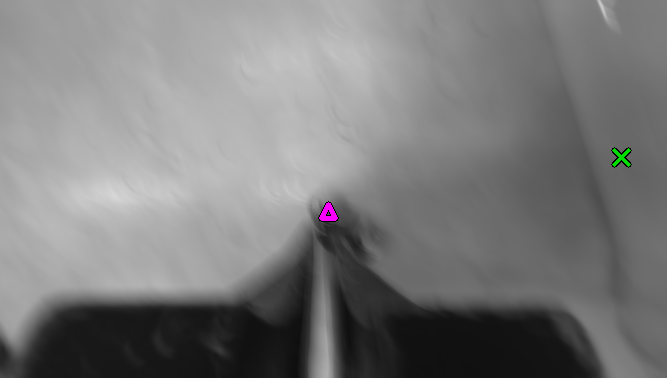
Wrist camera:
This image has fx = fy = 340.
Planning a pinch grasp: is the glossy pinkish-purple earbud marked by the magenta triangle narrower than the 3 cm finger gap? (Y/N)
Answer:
Y
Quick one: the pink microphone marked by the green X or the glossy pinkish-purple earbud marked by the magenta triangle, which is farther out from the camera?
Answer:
glossy pinkish-purple earbud
